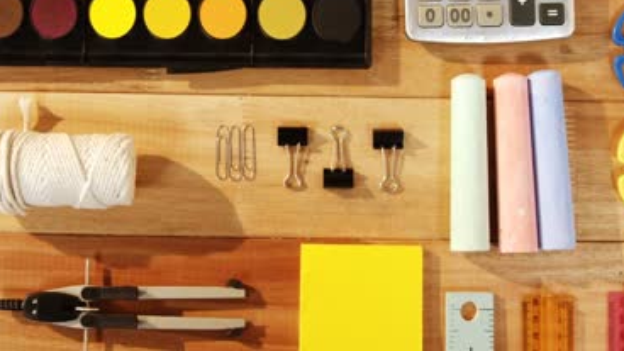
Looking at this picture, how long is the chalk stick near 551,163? 11 centimetres
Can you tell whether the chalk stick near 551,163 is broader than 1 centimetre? Yes
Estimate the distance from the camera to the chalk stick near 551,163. 82 centimetres
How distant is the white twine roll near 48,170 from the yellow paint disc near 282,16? 17 centimetres
